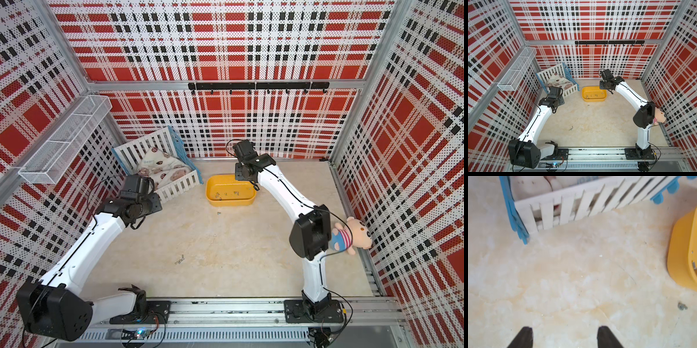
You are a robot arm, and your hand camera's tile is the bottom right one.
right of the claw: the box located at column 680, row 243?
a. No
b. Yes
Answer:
b. Yes
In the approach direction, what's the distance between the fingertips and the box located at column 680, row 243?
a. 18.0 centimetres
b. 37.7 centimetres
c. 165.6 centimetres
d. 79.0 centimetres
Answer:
a. 18.0 centimetres
